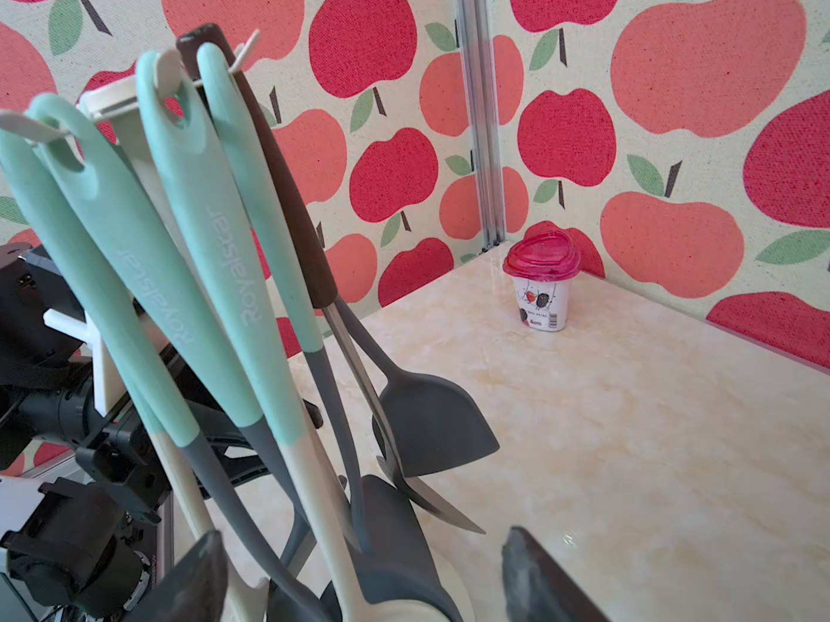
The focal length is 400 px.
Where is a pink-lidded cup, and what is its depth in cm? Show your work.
Location: (540, 278)
Edge pixels: (533, 236), (564, 327)
Span in the image = √((564 − 533)² + (327 − 236)²) = 96 px
Actual span ≈ 12.8 cm
Distance = focal length × actual span / span in the image = 400 × 12.8 / 96 = 53.3 cm
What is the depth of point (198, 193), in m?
0.106
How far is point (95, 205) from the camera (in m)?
0.104
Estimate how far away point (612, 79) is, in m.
0.517
